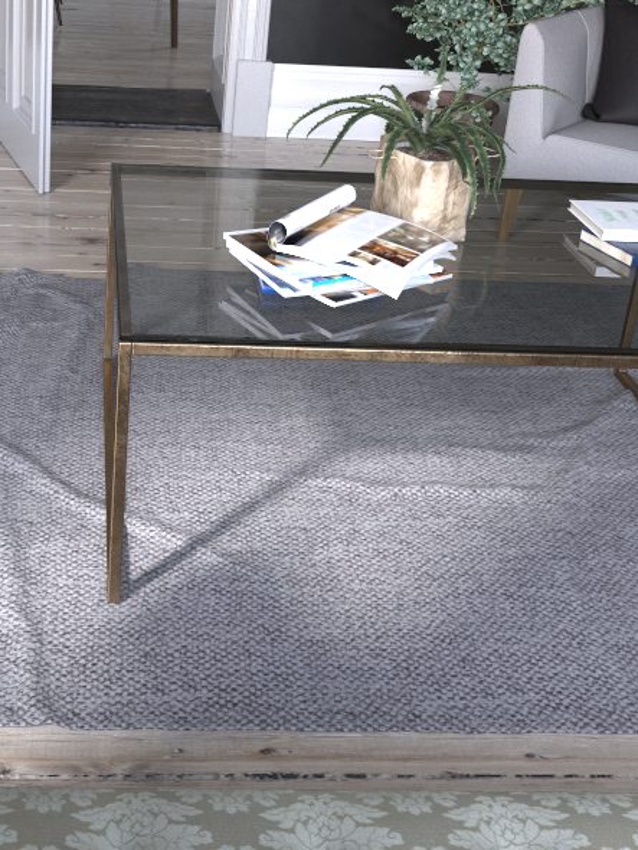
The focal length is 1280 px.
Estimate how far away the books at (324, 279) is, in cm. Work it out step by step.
Edge pixels: (237, 258), (443, 269)
Actual size: about 40.5 cm
Apparent size = sqrt((443 - 237)^2 + (269 - 258)^2) = 206 px
Distance = focal length * actual size / apparent size = 1280 * 40.5 / 206 = 251.7 cm
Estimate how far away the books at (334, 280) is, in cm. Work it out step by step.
Edge pixels: (233, 256), (440, 270)
Actual size: about 40.7 cm
Apparent size = sqrt((440 - 233)^2 + (270 - 256)^2) = 207 px
Distance = focal length * actual size / apparent size = 1280 * 40.7 / 207 = 251.7 cm
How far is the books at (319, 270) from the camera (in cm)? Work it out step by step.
Edge pixels: (225, 246), (439, 274)
Actual size: about 42.3 cm
Apparent size = sqrt((439 - 225)^2 + (274 - 246)^2) = 216 px
Distance = focal length * actual size / apparent size = 1280 * 42.3 / 216 = 250.7 cm
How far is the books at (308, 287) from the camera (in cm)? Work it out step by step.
Edge pixels: (260, 288), (370, 285)
Actual size: about 21.8 cm
Apparent size = sqrt((370 - 260)^2 + (288 - 285)^2) = 110 px
Distance = focal length * actual size / apparent size = 1280 * 21.8 / 110 = 253.7 cm
